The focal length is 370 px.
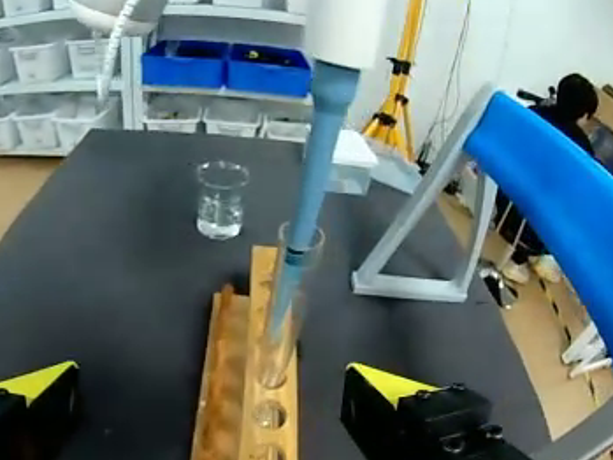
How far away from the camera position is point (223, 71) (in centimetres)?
169.0

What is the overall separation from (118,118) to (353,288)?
1.985 meters

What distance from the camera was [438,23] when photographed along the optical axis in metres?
2.107

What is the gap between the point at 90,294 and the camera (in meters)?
0.348

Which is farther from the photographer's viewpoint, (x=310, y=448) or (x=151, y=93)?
(x=151, y=93)

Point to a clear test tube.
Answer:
[281,311]

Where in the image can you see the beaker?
[220, 197]

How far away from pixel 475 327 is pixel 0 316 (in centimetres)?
56.1

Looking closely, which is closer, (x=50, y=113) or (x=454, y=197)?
(x=50, y=113)

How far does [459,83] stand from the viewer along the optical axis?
2383mm

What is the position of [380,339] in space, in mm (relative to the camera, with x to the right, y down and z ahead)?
(85, 118, 391)

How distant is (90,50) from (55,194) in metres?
1.566

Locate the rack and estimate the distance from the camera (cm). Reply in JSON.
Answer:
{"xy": [243, 434], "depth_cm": 19.7}

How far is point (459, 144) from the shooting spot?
33.6 centimetres

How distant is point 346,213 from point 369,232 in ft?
0.173

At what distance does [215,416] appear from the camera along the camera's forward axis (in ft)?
0.874

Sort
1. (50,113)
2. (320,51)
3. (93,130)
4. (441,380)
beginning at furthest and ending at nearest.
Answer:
(50,113), (93,130), (441,380), (320,51)

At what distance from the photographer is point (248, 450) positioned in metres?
0.190

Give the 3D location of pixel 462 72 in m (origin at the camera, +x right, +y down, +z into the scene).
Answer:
(1.180, -1.093, 2.333)

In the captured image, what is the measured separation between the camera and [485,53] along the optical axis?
7.410 feet
